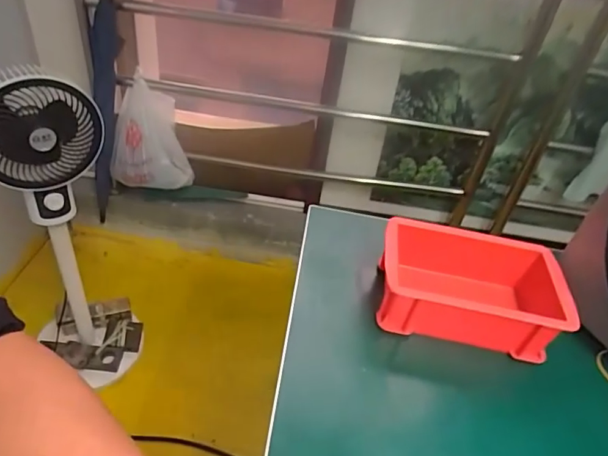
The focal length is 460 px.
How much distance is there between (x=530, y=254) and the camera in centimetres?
43.0

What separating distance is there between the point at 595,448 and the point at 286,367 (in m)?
0.248

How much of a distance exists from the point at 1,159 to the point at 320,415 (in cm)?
80.7

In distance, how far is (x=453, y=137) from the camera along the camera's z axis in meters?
1.305

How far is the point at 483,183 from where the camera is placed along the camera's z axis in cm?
144.3

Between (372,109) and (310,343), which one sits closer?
(310,343)

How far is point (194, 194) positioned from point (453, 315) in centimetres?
129.8

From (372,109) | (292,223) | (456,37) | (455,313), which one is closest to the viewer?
(455,313)

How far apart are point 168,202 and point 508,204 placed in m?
1.078

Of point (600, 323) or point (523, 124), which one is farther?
point (523, 124)

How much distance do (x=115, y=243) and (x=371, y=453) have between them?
4.774ft

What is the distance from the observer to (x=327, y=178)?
143.8 centimetres

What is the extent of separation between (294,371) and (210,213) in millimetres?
1176

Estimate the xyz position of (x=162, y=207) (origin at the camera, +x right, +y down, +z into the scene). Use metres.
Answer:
(-0.480, -0.069, 1.543)

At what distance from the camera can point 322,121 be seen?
1.312m

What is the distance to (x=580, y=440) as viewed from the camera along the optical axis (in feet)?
1.163

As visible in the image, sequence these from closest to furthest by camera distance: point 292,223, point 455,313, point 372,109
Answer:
point 455,313 < point 372,109 < point 292,223

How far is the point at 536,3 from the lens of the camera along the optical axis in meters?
1.075

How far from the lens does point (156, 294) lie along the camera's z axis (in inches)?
60.91

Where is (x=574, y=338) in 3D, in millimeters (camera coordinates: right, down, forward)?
(238, 98, 418)

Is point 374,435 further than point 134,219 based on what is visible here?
No

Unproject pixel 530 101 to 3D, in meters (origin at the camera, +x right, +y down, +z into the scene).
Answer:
(0.609, -0.342, 1.272)

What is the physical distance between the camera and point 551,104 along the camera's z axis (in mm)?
1236
